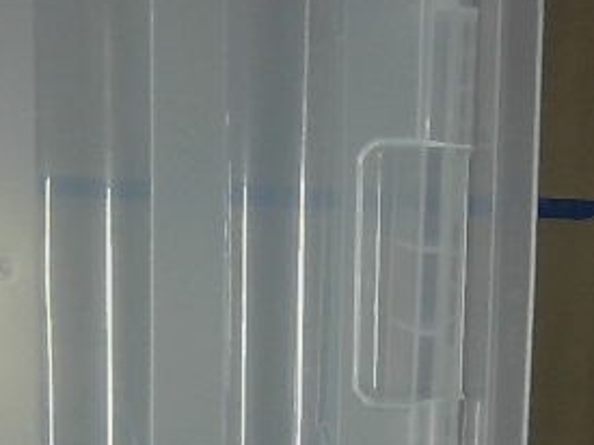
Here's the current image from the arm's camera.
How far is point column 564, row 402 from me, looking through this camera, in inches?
20.1 inches
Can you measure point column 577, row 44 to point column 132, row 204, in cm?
24.4 centimeters
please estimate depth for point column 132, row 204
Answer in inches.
14.7 inches
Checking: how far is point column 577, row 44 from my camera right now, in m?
0.493 meters
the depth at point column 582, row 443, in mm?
514 millimeters
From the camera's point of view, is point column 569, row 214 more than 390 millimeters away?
yes
